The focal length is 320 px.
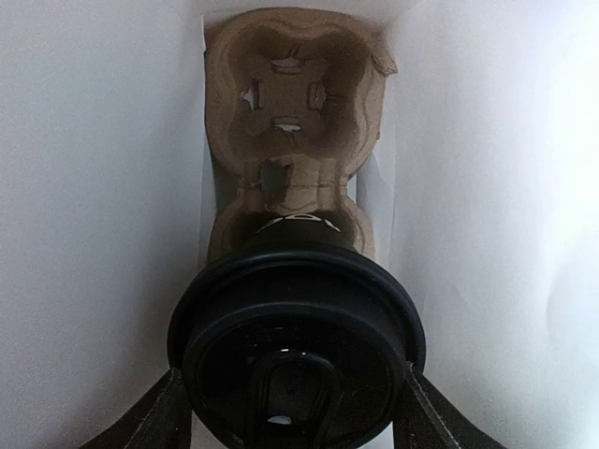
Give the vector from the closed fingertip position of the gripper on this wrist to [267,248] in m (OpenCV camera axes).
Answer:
(-0.008, -0.045, 0.005)

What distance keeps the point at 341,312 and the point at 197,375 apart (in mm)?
48

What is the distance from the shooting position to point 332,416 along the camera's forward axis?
8.8 cm

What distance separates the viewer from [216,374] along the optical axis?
3.44 inches

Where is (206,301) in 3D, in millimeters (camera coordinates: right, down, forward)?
(-27, 24, 97)

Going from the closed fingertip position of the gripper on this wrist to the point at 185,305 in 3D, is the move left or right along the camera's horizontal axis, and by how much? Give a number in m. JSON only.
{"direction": "left", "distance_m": 0.034}

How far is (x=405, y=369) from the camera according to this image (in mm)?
88

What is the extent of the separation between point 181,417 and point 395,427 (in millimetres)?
71

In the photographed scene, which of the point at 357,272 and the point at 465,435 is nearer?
the point at 465,435

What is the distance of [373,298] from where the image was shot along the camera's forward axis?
0.10m

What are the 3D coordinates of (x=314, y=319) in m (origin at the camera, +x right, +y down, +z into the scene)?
(0.006, 0.025, 0.083)

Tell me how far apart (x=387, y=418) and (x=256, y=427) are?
0.04m

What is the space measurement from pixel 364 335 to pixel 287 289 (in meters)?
0.03

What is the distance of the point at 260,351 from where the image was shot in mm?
85

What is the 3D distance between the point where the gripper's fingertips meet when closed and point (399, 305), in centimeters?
4.4

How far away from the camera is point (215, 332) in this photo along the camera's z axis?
0.08 m

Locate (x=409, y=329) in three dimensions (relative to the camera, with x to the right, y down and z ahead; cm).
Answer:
(4.1, 3.6, 10.1)

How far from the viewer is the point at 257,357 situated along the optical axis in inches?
3.37

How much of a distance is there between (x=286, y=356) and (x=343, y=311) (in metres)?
0.02

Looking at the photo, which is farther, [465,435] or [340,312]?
[340,312]

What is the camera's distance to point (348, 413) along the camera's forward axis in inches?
3.51

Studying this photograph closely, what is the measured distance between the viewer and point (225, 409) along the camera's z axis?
90mm
